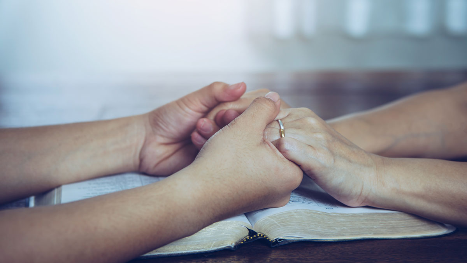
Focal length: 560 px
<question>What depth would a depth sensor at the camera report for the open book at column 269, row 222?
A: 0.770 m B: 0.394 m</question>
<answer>B: 0.394 m</answer>
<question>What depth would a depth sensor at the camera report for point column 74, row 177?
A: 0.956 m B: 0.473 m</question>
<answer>B: 0.473 m</answer>
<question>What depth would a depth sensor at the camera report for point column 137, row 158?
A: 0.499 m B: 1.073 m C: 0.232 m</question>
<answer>A: 0.499 m</answer>
